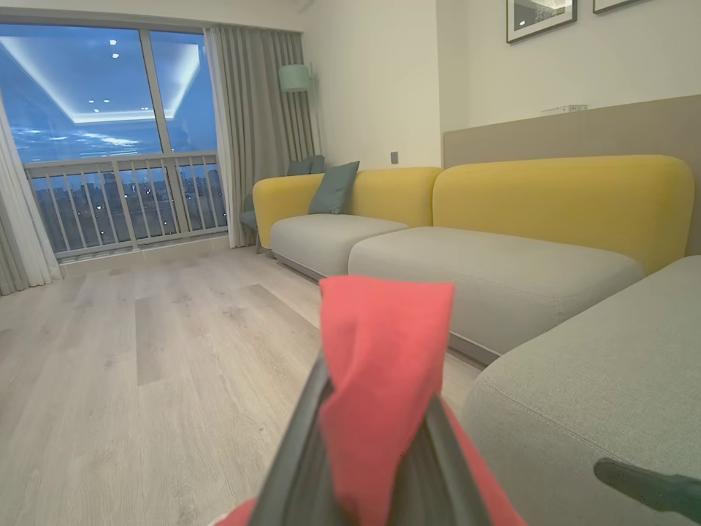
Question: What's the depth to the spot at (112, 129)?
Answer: roughly 326.9 centimeters

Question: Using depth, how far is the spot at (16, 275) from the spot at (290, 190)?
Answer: roughly 213.6 centimeters

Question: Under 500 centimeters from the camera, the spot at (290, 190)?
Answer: yes

